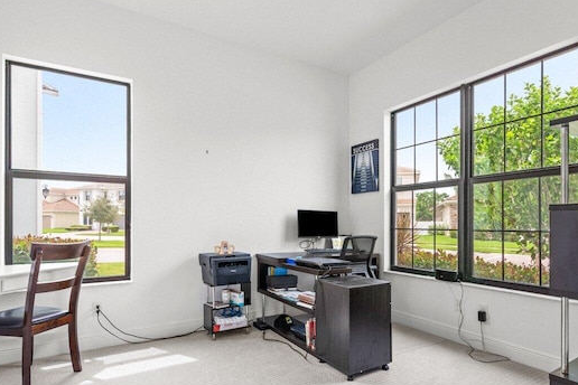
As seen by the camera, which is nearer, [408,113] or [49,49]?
[49,49]

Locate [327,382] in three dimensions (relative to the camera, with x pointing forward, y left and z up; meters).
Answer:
(2.47, -0.28, -1.34)

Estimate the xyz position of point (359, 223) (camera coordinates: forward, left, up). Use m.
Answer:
(4.56, -0.91, -0.40)

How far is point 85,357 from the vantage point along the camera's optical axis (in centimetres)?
300

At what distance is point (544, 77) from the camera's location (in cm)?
282

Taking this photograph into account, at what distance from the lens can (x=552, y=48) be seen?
2.70 m

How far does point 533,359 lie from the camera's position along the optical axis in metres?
2.63

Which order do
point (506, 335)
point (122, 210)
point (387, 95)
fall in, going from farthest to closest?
point (387, 95) → point (122, 210) → point (506, 335)

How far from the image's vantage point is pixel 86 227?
3.44 meters

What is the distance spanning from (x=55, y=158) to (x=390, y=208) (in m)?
3.44

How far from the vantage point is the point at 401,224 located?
410 cm

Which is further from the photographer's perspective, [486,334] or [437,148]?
[437,148]

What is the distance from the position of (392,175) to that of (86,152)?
127 inches

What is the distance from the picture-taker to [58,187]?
3.34 metres

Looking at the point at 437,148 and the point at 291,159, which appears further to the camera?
the point at 291,159

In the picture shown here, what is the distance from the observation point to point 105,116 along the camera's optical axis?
356 centimetres

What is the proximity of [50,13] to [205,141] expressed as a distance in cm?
163

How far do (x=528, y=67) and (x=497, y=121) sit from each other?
1.54ft

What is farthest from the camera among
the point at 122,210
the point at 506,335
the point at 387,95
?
the point at 387,95

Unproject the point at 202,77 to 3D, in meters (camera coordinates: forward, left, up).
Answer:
(3.90, 0.90, 1.20)

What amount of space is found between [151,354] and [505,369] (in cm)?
285

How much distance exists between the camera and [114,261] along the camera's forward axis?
11.3 ft

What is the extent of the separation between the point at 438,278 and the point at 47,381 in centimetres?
332
